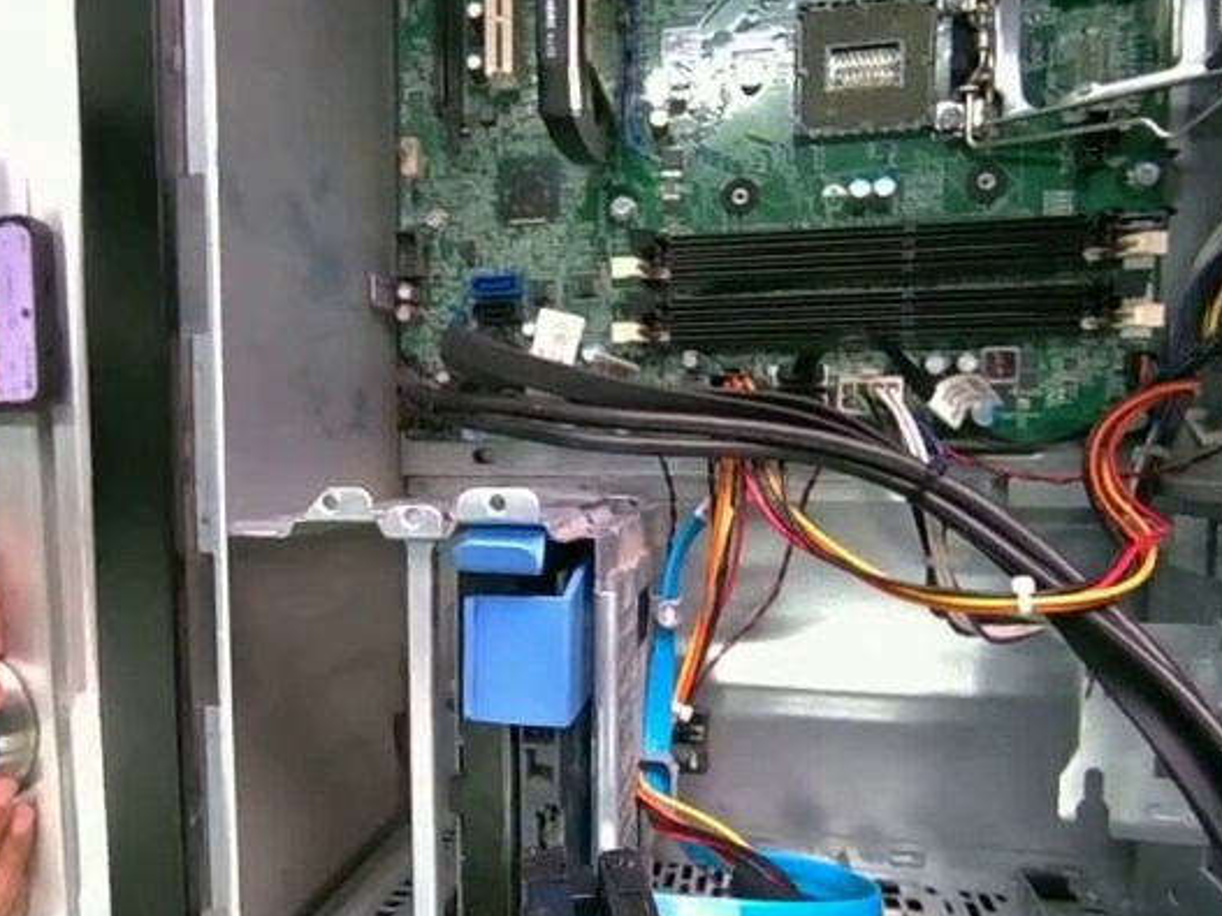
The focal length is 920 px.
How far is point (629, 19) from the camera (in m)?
0.305
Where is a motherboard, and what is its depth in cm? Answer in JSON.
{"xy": [692, 170], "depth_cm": 30.4}
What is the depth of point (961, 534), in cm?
23.6
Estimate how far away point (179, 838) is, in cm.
18.6
